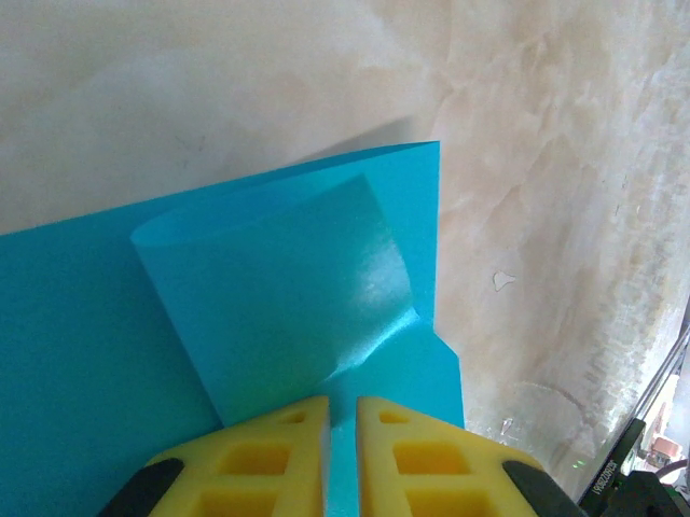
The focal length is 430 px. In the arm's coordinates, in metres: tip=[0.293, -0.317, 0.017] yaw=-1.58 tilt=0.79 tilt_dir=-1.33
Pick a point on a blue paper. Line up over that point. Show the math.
Blue paper: at (104, 390)
Spot straight below the gripper: (338, 415)
Gap right in the picture ≈ -0.044 m
Gap up in the picture ≈ 0.024 m
Picture right, in the arm's axes = (cos(yaw), sin(yaw)) = (cos(-1.58), sin(-1.58)) = (-0.009, -1.000)
Picture up, in the arm's axes = (-sin(yaw), cos(yaw)) = (1.000, -0.009)
Move = gap right × picture right + gap up × picture up = -0.044 × (-0.009, -1.000) + 0.024 × (1.000, -0.009) = (0.024, 0.044) m
Goal = tip + move = (0.293, -0.317) + (0.024, 0.044) = (0.317, -0.273) m
Distance to move = √(0.024² + 0.044²) = 0.050 m
Lined up before moving (within 0.02 m)? 0.050 ≥ 0.02, so no
